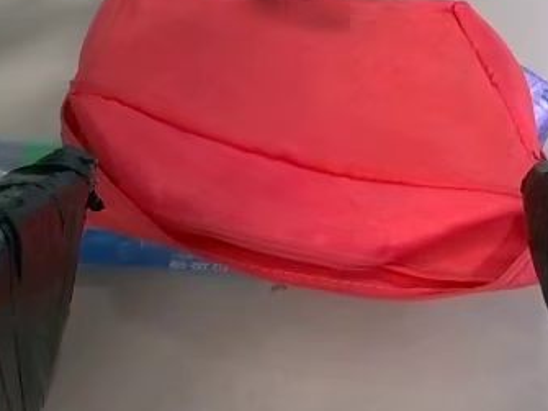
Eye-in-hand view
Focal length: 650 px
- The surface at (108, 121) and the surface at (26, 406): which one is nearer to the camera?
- The surface at (26, 406).
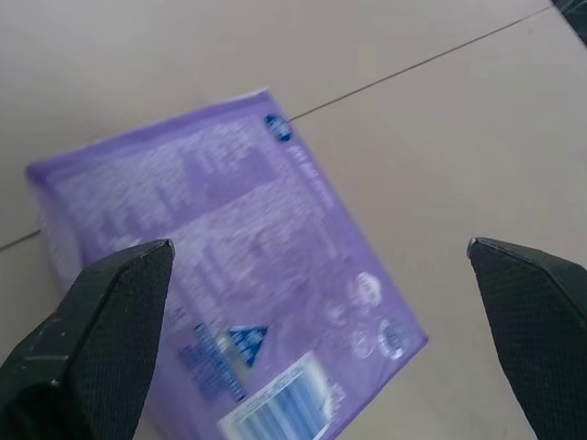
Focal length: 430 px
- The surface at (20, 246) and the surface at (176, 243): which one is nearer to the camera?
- The surface at (176, 243).
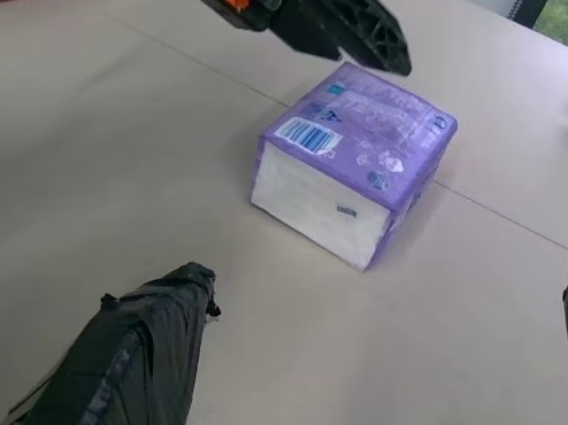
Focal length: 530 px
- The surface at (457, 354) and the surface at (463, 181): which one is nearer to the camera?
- The surface at (457, 354).
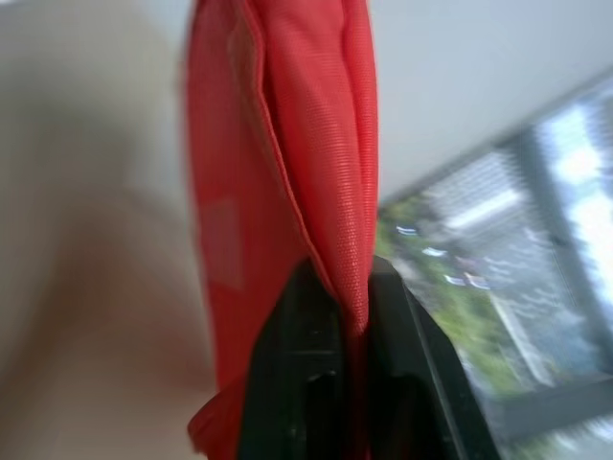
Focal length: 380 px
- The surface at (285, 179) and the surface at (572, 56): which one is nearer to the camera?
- The surface at (285, 179).
